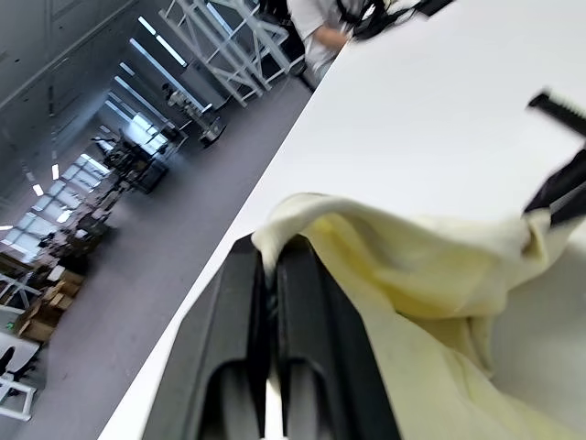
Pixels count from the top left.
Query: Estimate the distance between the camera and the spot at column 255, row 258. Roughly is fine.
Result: 7cm
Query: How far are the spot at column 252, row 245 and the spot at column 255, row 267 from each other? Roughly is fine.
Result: 1cm
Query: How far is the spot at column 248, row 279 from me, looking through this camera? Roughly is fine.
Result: 7cm
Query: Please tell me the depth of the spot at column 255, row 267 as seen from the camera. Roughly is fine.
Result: 7cm
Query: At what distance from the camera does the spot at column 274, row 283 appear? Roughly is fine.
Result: 7cm
